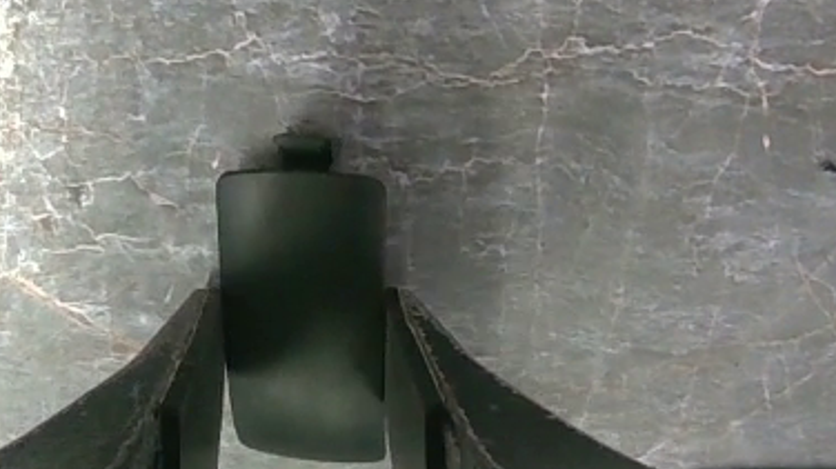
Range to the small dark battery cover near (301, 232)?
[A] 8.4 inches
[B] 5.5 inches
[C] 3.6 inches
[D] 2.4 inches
[B] 5.5 inches
